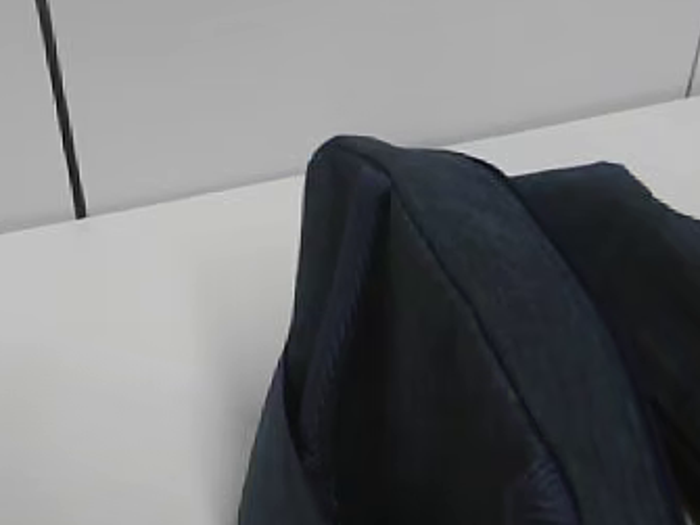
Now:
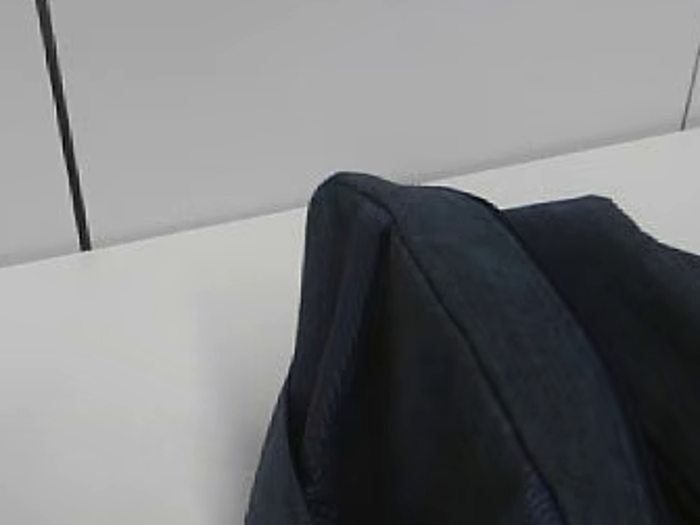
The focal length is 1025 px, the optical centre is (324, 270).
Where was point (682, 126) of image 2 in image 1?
[686, 93]
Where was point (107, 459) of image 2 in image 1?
[102, 430]
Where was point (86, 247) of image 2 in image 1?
[81, 215]
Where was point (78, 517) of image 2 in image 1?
[72, 489]
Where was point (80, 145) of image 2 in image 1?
[73, 111]
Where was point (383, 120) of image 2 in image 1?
[383, 86]
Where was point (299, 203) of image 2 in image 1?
[297, 171]
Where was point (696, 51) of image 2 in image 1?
out of view
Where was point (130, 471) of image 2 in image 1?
[125, 443]
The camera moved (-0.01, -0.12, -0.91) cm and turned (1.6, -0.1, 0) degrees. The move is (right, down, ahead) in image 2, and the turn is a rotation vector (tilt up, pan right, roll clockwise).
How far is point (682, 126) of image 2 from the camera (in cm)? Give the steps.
In image 1: (686, 93)
Lens distortion: small
Without the rotation = (686, 93) rotated by (-1.6, 0.1, 0) degrees = (686, 122)
Parallax in x = 686 − 682 = 4 px, too small to triangulate
Estimated depth ≈ 67.1 cm
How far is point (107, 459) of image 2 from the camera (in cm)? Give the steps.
In image 1: (102, 430)
Lens distortion: small
Without the rotation = (102, 430) rotated by (-1.6, 0.1, 0) degrees = (103, 459)
Parallax in x = 103 − 107 = -4 px, too small to triangulate
Estimated depth ≈ 45.3 cm
